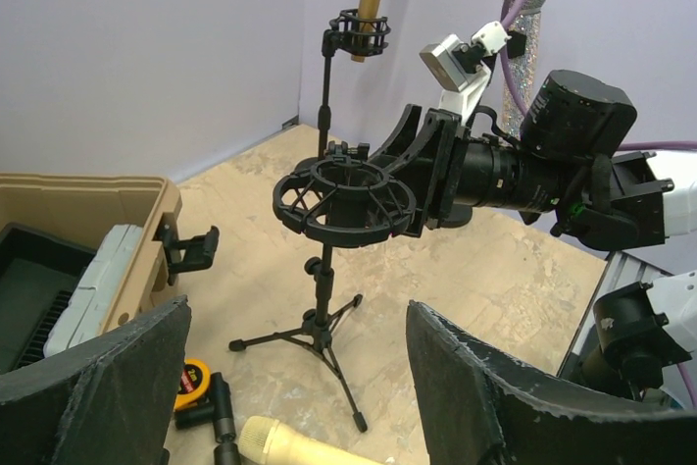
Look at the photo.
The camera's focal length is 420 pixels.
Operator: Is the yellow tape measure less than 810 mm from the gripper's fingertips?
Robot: Yes
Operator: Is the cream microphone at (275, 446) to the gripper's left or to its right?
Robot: Left
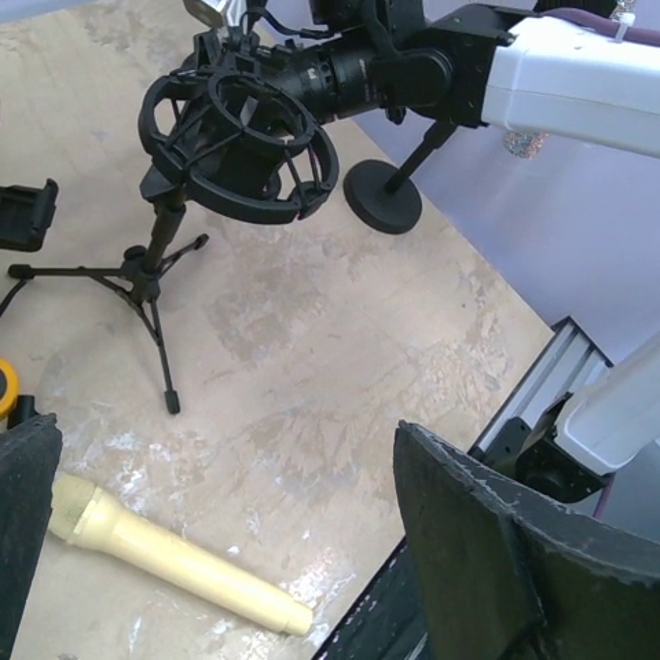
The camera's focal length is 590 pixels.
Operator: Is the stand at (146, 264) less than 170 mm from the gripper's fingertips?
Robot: No
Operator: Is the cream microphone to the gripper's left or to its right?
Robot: Left
